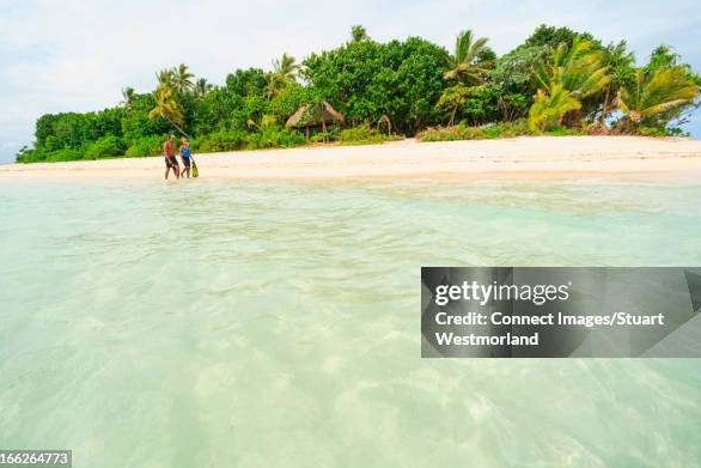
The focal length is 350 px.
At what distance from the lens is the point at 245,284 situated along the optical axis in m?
3.18

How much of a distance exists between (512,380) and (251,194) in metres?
8.27

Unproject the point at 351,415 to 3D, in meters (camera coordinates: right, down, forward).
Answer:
(0.00, 0.89, 1.71)

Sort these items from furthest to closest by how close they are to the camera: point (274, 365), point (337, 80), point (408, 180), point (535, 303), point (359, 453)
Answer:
point (337, 80), point (408, 180), point (535, 303), point (274, 365), point (359, 453)

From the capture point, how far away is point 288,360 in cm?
209

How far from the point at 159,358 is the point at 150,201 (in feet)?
25.0

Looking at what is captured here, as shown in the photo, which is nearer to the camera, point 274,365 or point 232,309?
point 274,365

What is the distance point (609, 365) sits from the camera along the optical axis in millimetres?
1964

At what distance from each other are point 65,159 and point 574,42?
43900 mm

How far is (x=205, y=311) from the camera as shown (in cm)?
272

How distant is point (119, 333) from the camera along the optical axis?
96.1 inches

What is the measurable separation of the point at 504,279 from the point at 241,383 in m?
2.31

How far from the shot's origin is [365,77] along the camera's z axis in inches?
983

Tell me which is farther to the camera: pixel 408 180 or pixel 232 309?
pixel 408 180

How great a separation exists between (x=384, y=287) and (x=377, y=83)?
2437cm

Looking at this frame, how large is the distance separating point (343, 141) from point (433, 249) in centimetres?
2034

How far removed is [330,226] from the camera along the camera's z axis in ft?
16.8

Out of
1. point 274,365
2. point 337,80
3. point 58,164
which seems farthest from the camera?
point 58,164

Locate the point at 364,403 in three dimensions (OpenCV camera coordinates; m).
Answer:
(0.07, 0.86, 1.78)

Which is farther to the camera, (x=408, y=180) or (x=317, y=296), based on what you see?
(x=408, y=180)

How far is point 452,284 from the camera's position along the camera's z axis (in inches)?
119

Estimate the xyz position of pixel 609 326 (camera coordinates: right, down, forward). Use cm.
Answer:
(178, 63, 236)

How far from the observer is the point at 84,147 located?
34022mm
